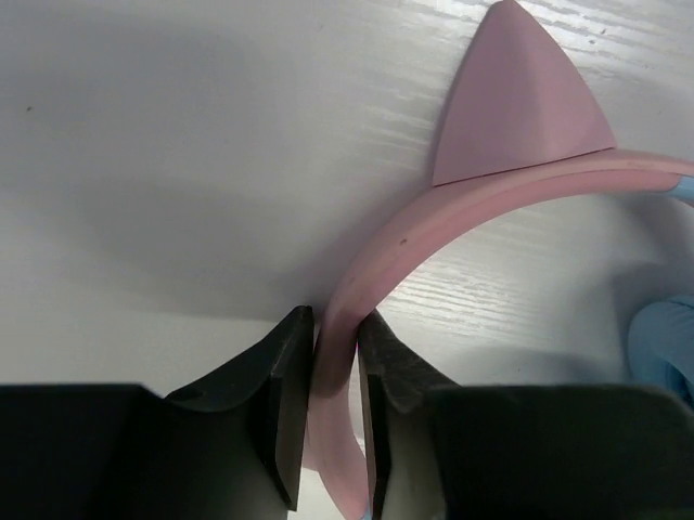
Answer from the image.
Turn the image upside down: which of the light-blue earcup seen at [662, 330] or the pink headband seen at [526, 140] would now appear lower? the pink headband
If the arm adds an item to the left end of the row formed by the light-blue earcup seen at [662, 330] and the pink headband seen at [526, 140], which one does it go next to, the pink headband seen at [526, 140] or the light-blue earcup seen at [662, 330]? the pink headband
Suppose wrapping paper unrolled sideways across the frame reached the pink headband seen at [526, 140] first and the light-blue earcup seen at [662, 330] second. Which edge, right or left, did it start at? left
